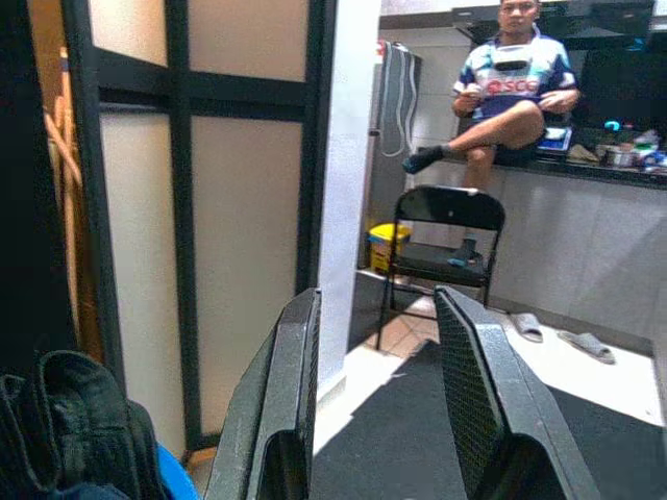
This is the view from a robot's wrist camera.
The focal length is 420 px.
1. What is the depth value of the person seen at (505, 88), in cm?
That's 170.4 centimeters.
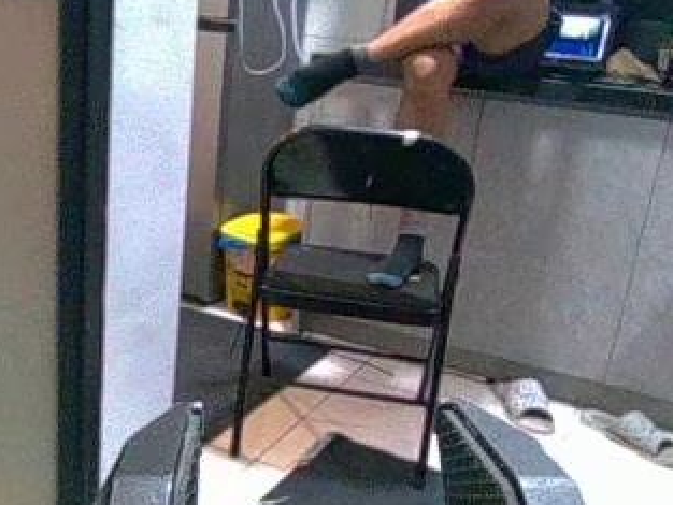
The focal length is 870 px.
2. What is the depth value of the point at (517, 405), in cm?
That's 196.3 centimeters.
